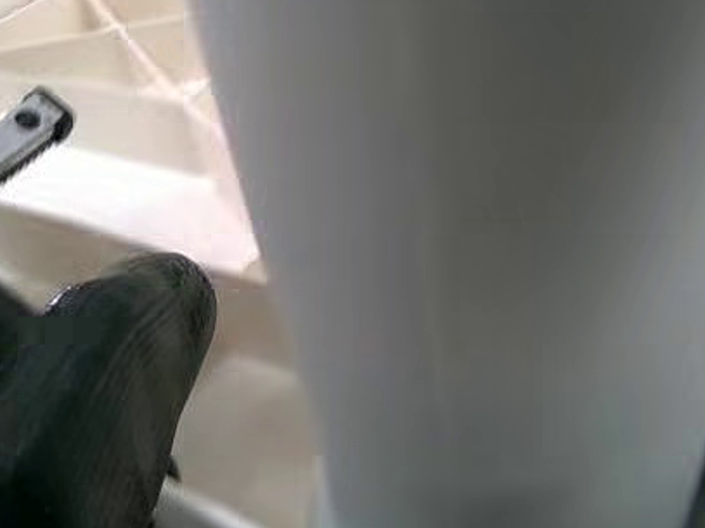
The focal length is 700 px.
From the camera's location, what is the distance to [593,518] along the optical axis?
6.4 centimetres

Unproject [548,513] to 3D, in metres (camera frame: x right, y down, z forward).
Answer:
(0.017, 0.021, 0.062)

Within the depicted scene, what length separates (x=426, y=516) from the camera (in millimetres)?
64

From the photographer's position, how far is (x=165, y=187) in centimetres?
30.8

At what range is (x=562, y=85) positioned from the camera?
0.04 m

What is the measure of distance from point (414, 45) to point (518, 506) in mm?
41

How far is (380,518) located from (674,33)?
0.158 feet

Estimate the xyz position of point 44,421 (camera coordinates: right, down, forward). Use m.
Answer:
(-0.026, 0.013, 0.060)

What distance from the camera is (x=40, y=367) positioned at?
65 mm

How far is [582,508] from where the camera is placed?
6.3 cm

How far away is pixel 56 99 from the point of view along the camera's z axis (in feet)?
0.57

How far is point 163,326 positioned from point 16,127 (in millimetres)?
117

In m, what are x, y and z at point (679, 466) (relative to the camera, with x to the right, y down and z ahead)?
(0.030, 0.018, 0.066)

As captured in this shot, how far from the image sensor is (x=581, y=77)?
42 millimetres

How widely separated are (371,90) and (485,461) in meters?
0.03

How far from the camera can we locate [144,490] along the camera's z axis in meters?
0.07
